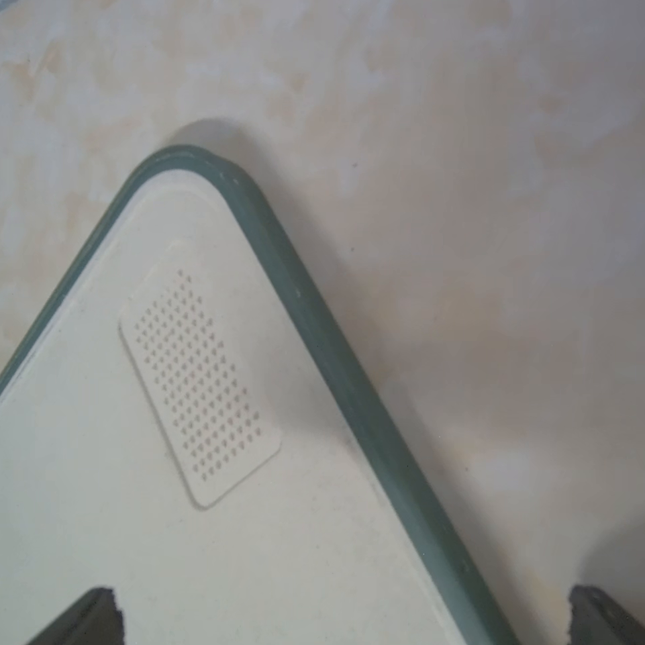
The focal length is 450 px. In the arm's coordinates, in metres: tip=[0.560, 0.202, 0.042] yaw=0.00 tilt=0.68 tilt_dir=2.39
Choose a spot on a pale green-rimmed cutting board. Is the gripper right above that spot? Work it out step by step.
Pale green-rimmed cutting board: at (200, 608)
Going straight down, the gripper lands at: (405, 528)
Offset right in the image: about -0.074 m
Offset up in the image: about -0.041 m
Image right, in the arm's axes = (cos(yaw), sin(yaw)) = (cos(0.00), sin(0.00)) = (1.000, 0.000)
Image up, in the arm's axes = (-sin(yaw), cos(yaw)) = (0.000, 1.000)
Move = offset right * image right + offset up * image up = -0.074 * (1.000, 0.000) + (-0.041) * (0.000, 1.000) = (-0.074, -0.041) m
New position = tip + move = (0.560, 0.202) + (-0.074, -0.041) = (0.486, 0.161) m
Distance to move = sqrt((-0.074)^2 + (-0.041)^2) = 0.085 m
Lined up (within 0.02 m)? 0.085 >= 0.02, so no
